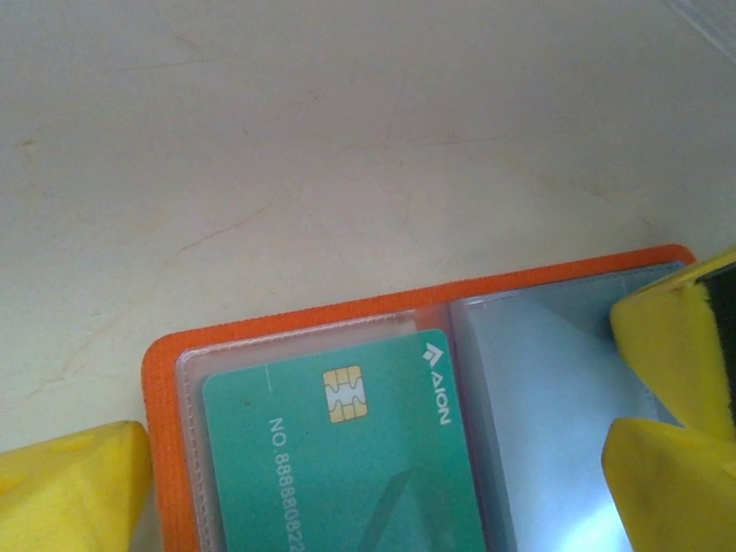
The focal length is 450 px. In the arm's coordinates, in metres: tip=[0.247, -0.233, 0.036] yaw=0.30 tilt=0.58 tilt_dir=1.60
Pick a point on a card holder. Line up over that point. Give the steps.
Card holder: at (167, 378)
Spot straight below the gripper: (373, 439)
Offset right in the image ≈ -0.044 m
Offset up in the image ≈ 0.014 m
Image right, in the arm's axes = (cos(yaw), sin(yaw)) = (cos(0.30), sin(0.30)) = (0.955, 0.296)
Image up, in the arm's axes = (-sin(yaw), cos(yaw)) = (-0.296, 0.955)
Move = offset right × image right + offset up × image up = -0.044 × (0.955, 0.296) + 0.014 × (-0.296, 0.955) = (-0.046, 0.000) m
New position = tip + move = (0.247, -0.233) + (-0.046, 0.000) = (0.201, -0.233) m
Length of the move = √((-0.046)² + 0.000²) = 0.046 m
Lined up before moving (within 0.02 m)? 0.046 ≥ 0.02, so no
